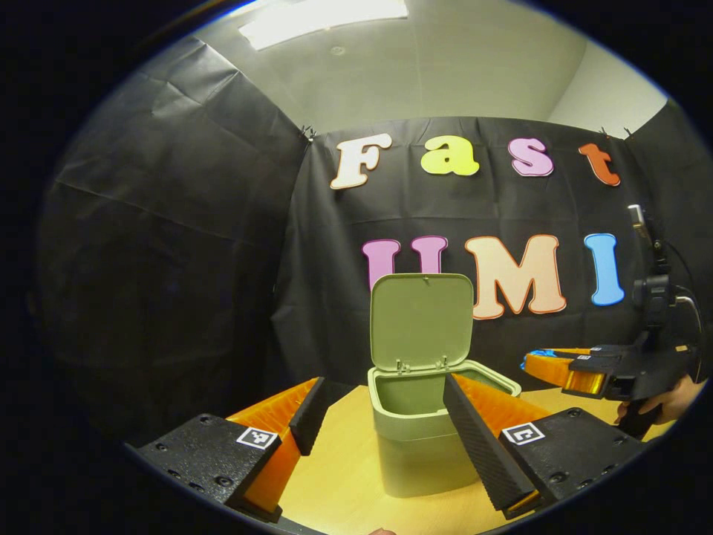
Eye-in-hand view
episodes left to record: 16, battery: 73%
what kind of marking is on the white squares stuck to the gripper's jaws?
black and white square tag pattern

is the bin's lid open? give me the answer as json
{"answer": "yes"}

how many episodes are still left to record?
there are 16 episodes left to record.

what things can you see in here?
there's a green bin with its lid up on a wooden table, colorful letters on a black backdrop, a black and orange gripper in front, another gripper device held on the right, and a ceiling light.

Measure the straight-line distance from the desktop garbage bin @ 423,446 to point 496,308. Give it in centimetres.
57.4

